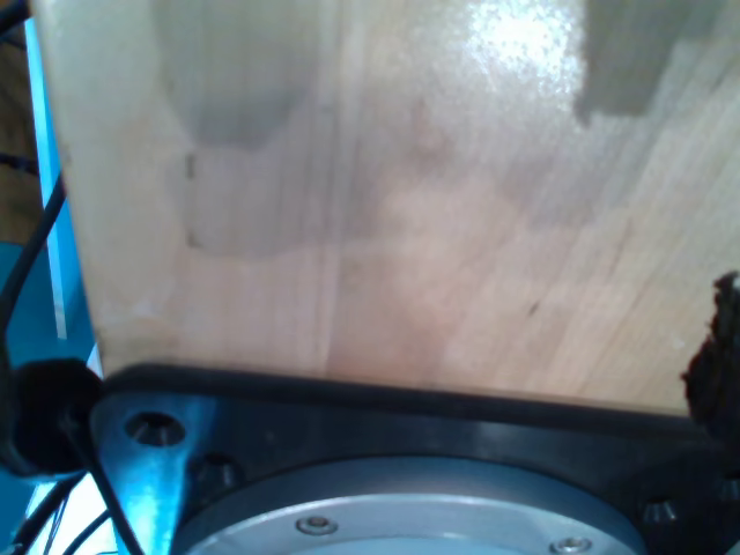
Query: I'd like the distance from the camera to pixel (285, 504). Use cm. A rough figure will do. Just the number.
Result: 14
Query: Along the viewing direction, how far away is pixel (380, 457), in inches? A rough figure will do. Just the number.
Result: 5
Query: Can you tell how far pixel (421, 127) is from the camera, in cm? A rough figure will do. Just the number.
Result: 10
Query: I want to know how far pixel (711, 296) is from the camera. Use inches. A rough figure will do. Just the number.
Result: 5
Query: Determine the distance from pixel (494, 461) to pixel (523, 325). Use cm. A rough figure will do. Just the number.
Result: 3
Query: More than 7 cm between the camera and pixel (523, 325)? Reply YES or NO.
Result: YES
